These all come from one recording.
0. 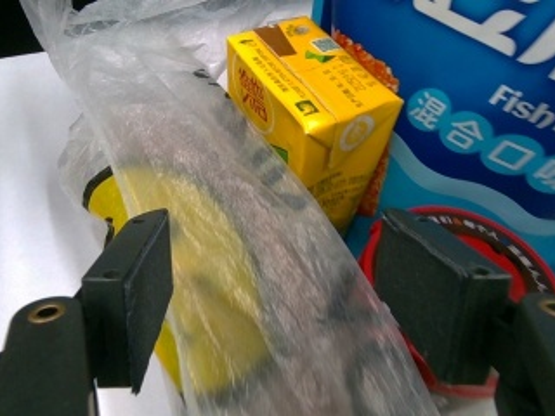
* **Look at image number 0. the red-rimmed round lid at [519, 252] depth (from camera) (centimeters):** 13.5
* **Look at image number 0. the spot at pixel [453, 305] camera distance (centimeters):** 7.3
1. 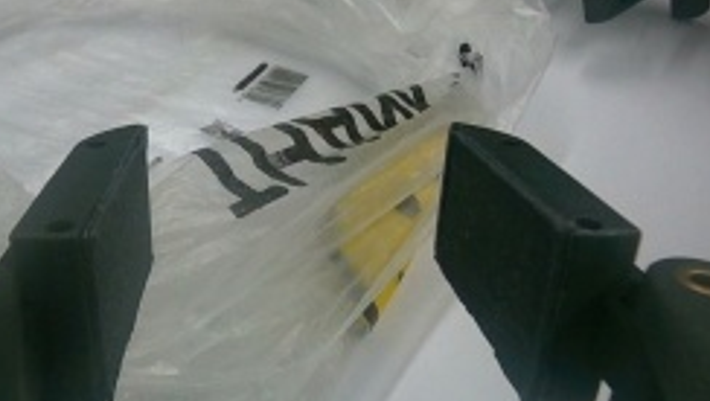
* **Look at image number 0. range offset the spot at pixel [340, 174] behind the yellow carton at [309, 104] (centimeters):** 2.2
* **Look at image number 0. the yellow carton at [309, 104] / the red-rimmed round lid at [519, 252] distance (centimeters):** 8.7
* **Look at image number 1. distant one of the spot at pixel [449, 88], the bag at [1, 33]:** bag at [1, 33]
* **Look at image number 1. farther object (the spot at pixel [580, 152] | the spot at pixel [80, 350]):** spot at pixel [580, 152]
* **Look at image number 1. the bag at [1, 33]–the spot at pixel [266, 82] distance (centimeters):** 13.5
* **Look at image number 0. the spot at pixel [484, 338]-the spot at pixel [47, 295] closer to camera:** spot at pixel [484, 338]
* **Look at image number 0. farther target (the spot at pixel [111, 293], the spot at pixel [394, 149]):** spot at pixel [394, 149]
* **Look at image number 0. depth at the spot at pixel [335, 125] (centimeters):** 12.4
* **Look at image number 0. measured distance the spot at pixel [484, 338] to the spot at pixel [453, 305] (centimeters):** 0.8
